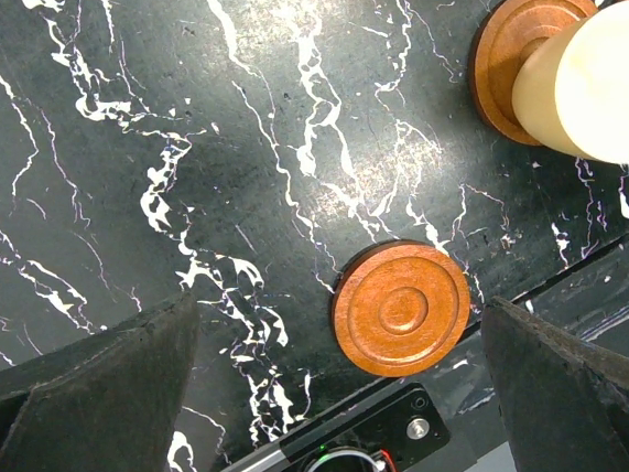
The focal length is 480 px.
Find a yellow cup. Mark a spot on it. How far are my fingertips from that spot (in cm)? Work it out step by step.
Where the fingertips would meet: pixel (338, 300), depth ≈ 14.9 cm
Yellow cup: pixel (613, 85), depth ≈ 23.9 cm
Ahead = object depth - fingertip depth = 23.9 - 14.9 = 9.0 cm
Right of the fingertips ≈ 13.8 cm
Down from the fingertips ≈ -9.8 cm
Straight-line distance = √(ahead² + right² + down²) = √(9.0² + 13.8² + (-9.8)²) = 19.2 cm
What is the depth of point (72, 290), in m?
0.319
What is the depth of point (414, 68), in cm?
32.9
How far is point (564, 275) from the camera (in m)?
0.409
